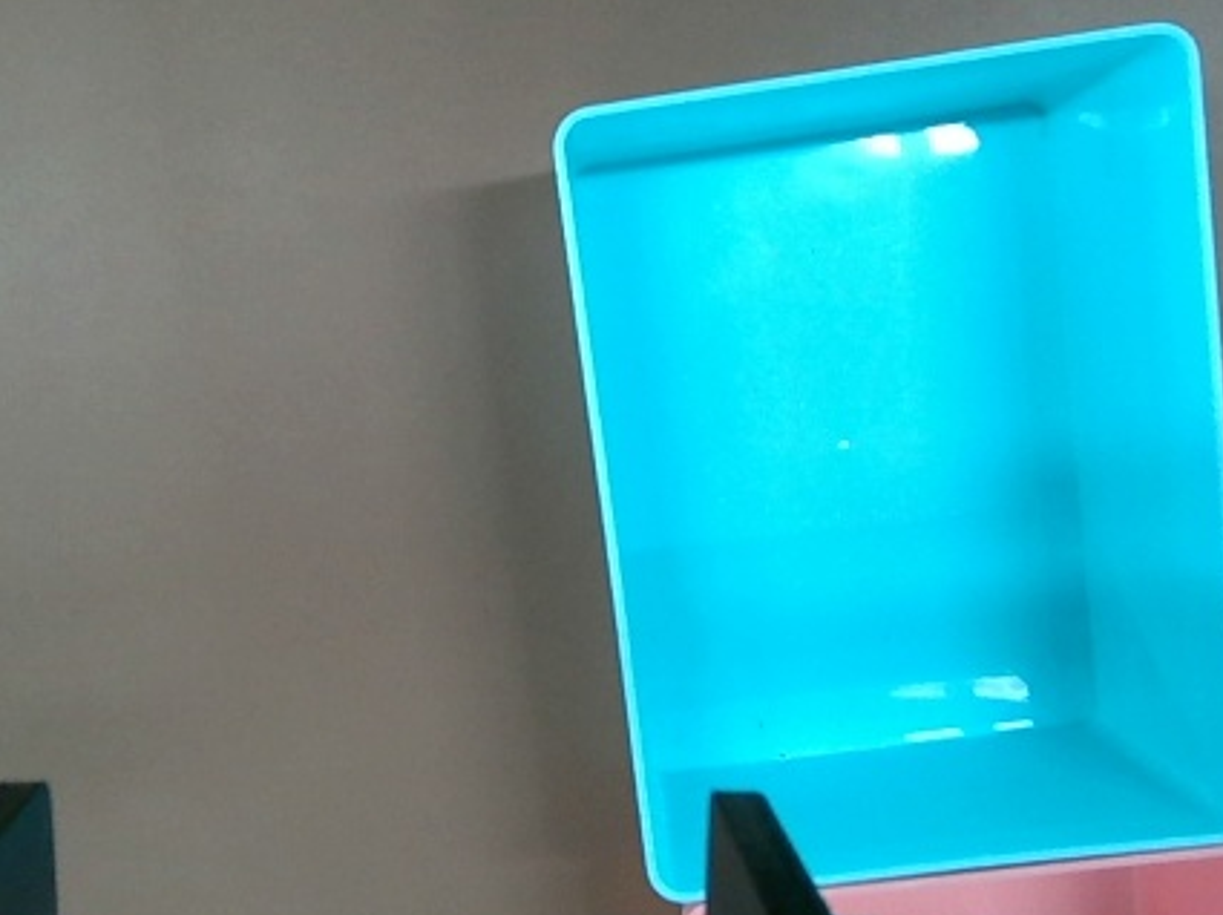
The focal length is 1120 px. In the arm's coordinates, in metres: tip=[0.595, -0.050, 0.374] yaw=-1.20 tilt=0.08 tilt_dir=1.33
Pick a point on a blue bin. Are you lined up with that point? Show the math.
Blue bin: pixel (896, 303)
Spot straight below the gripper: (486, 478)
Offset right in the image ≈ 0.192 m
Offset up in the image ≈ 0.081 m
Image right, in the arm's axes = (cos(yaw), sin(yaw)) = (cos(-1.20), sin(-1.20)) = (0.362, -0.932)
Image up, in the arm's axes = (-sin(yaw), cos(yaw)) = (0.932, 0.362)
Move = offset right × image right + offset up × image up = 0.192 × (0.362, -0.932) + 0.081 × (0.932, 0.362) = (0.145, -0.150) m
New position = tip + move = (0.595, -0.050) + (0.145, -0.150) = (0.740, -0.200) m
Distance to move = √(0.145² + (-0.150)²) = 0.209 m
Lined up (within 0.02 m)? 0.209 ≥ 0.02, so no
